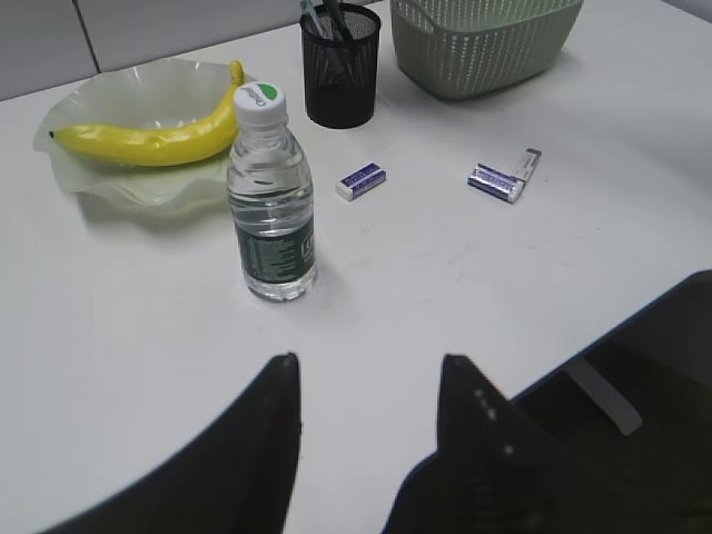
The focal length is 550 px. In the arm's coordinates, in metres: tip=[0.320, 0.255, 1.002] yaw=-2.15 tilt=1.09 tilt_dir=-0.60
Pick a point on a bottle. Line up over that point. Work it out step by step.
Bottle: at (272, 211)
Going straight down, the gripper lands: below the picture
Error right in the picture: about -0.054 m
Error up in the picture: about 0.206 m
Picture right, in the arm's axes = (cos(yaw), sin(yaw)) = (cos(-2.15), sin(-2.15)) = (-0.547, -0.837)
Picture up, in the arm's axes = (-sin(yaw), cos(yaw)) = (0.837, -0.547)
Move = error right * picture right + error up * picture up = -0.054 * (-0.547, -0.837) + 0.206 * (0.837, -0.547) = (0.202, -0.067) m
Goal = tip + move = (0.320, 0.255) + (0.202, -0.067) = (0.522, 0.188) m
Distance to move = sqrt(0.202^2 + (-0.067)^2) = 0.213 m
Already lined up (within 0.02 m)? 0.213 >= 0.02, so no
